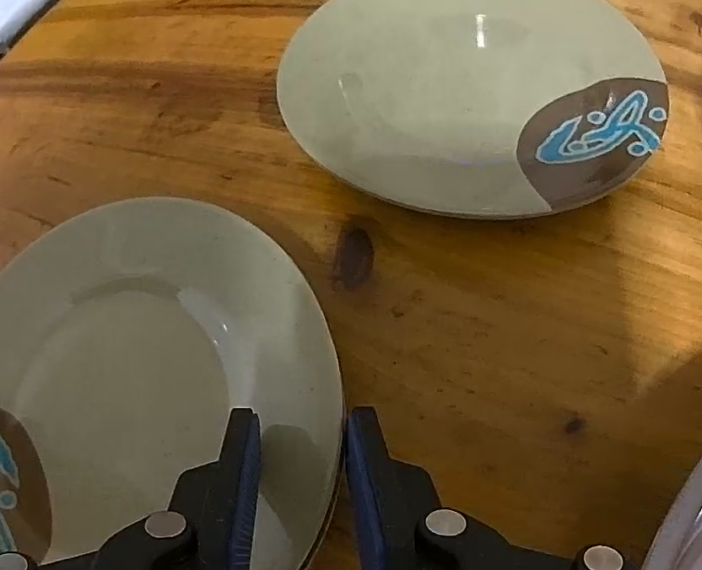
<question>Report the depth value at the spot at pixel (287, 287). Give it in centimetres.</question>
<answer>13.7 cm</answer>
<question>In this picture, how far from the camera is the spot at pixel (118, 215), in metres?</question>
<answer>0.157 m</answer>
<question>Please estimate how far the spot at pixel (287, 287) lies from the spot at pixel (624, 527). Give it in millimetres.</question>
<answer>115 mm</answer>
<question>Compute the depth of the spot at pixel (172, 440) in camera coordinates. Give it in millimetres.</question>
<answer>139 mm</answer>
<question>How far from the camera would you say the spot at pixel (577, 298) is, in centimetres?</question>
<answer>14.9 cm</answer>
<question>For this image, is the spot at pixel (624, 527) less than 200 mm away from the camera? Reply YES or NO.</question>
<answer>YES</answer>
